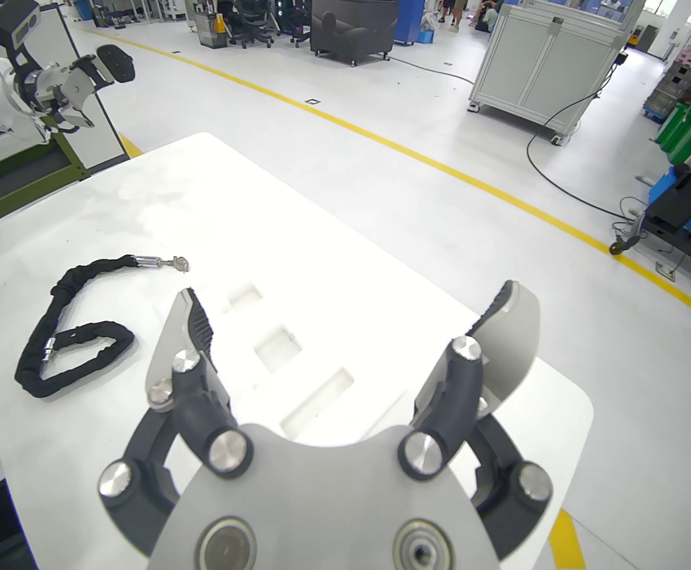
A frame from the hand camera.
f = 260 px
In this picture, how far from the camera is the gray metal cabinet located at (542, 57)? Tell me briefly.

About 187.7 cm.

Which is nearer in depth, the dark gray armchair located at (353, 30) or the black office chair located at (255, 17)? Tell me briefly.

the dark gray armchair

